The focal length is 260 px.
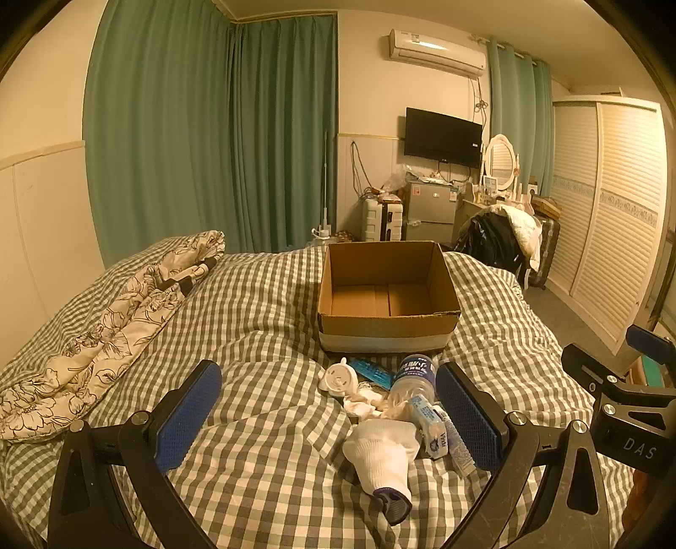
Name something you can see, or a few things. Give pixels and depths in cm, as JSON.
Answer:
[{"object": "empty box", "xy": [387, 292], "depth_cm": 54.0}, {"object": "sock", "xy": [382, 454], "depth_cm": 19.0}]

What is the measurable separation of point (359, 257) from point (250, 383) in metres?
0.320

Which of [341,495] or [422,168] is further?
[422,168]

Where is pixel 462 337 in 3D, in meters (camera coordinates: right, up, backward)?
(0.238, -0.086, -0.415)

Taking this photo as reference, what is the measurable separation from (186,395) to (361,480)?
0.591 feet

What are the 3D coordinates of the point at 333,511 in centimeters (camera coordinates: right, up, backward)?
(0.4, -18.5, -15.8)

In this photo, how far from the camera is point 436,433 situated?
0.729 ft

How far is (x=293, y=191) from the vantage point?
214.6cm

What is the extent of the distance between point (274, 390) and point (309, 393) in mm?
48

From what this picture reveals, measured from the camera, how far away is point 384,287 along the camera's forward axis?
0.549m

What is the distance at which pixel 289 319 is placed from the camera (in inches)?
17.78

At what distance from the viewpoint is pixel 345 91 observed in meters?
1.730

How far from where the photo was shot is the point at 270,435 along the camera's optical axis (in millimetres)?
227

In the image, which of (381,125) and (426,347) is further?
(381,125)

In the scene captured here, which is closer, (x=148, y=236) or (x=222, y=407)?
(x=222, y=407)

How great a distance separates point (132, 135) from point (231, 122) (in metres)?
1.271

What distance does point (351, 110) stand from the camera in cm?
180.9

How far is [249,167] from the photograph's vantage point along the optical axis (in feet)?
6.716
